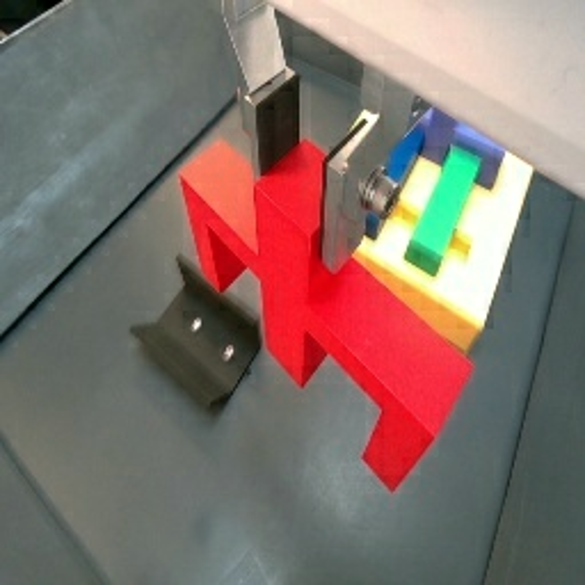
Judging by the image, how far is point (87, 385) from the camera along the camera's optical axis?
405 mm

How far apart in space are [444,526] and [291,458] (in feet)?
0.501

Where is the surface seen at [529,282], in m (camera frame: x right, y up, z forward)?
(0.310, 0.010, 0.451)

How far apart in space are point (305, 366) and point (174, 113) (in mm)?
480

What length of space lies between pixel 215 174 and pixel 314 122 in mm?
446

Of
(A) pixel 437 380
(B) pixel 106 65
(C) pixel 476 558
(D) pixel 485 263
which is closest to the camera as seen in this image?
(A) pixel 437 380

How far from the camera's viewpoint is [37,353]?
42.4 cm

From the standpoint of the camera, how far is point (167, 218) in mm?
514

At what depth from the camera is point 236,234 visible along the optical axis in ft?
0.584

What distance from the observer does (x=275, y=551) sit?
12.97 inches

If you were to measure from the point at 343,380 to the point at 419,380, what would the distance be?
26.4cm

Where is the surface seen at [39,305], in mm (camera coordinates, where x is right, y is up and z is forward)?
(-316, -12, 454)

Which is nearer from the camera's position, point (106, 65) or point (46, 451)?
point (46, 451)

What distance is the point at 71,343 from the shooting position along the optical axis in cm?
42.8

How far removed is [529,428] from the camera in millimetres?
358

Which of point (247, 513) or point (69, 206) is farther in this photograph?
point (69, 206)

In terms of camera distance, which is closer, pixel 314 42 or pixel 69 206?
pixel 69 206

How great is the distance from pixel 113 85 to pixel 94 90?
0.087 ft

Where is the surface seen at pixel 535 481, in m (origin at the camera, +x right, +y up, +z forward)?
(0.234, -0.133, 0.331)

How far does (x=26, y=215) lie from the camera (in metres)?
0.448

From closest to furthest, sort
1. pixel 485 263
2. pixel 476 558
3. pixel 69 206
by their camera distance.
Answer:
pixel 476 558
pixel 485 263
pixel 69 206

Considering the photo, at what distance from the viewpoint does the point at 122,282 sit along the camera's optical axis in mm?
467

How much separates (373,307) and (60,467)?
367mm
